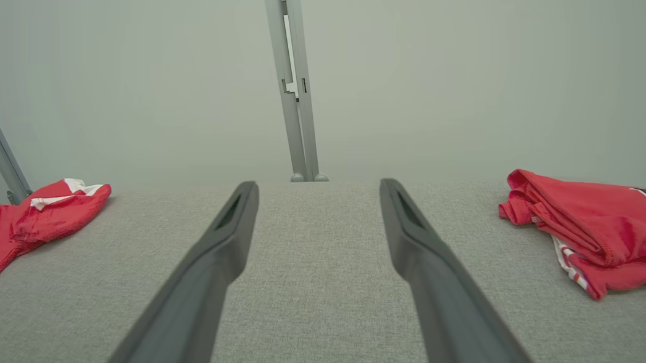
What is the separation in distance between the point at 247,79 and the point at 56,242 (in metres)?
0.53

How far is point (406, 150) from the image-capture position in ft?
2.56

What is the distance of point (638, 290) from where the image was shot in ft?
0.86

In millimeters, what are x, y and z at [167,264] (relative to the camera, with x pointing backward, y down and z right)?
(-345, 95, -177)

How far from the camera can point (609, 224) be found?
0.29 metres

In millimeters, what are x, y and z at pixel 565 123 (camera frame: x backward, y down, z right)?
(-698, -133, 552)

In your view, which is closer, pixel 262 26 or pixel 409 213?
pixel 409 213

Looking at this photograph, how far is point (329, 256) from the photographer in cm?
33.3

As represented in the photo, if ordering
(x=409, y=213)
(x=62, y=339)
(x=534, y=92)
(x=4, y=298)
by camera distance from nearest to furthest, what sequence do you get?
1. (x=409, y=213)
2. (x=62, y=339)
3. (x=4, y=298)
4. (x=534, y=92)

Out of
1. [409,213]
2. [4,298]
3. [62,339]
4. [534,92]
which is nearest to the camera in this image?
[409,213]

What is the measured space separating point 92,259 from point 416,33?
0.71 m

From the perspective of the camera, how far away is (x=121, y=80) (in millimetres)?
813

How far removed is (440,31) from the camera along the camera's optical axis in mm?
648

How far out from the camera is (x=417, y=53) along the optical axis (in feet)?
2.21

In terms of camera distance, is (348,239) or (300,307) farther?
(348,239)

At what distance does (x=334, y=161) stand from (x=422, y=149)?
0.740 ft

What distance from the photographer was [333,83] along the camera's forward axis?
28.70 inches

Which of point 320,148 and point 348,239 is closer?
point 348,239

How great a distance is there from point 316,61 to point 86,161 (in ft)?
2.75

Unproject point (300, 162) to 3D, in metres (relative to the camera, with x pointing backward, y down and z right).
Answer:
(-0.850, -0.054, -0.060)

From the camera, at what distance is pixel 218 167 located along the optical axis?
896 millimetres

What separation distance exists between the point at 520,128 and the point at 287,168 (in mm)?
584

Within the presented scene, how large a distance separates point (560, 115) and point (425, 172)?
1.043ft
